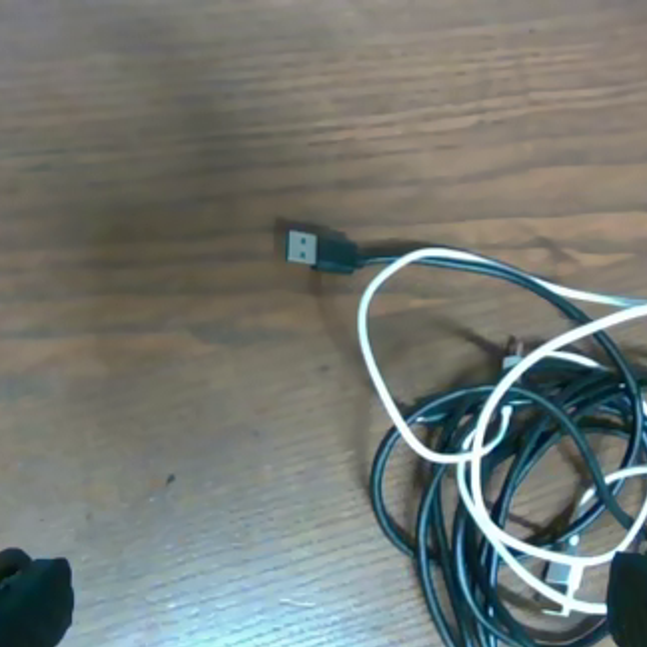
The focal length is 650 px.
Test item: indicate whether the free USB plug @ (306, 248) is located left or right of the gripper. Left
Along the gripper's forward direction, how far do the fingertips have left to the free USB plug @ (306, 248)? 0.192 meters
